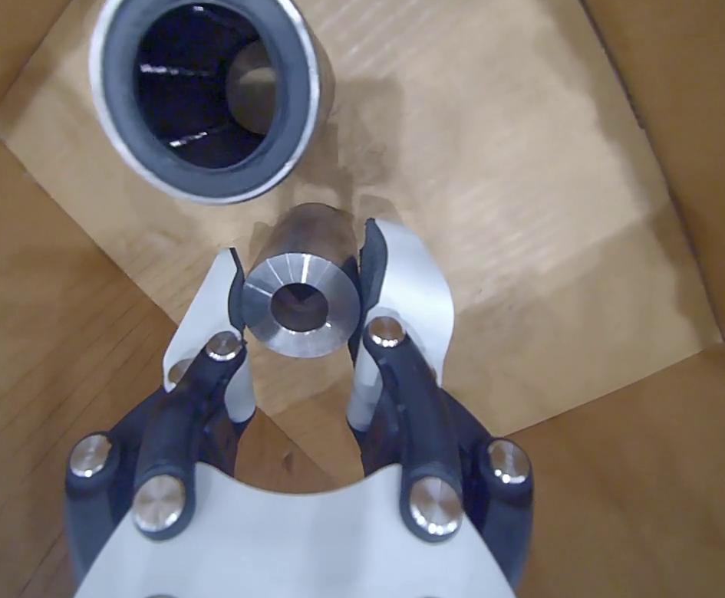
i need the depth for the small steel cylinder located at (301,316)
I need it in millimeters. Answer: It's 107 mm away.
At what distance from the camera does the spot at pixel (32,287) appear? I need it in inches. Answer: Looks like 4.9 in.
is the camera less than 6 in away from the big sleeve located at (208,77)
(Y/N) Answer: Y
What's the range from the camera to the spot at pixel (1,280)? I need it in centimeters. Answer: 11.4 cm.
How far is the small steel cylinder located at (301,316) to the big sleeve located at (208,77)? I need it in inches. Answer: I'd say 3.3 in.
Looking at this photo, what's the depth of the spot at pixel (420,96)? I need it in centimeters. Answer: I'd estimate 12.9 cm.
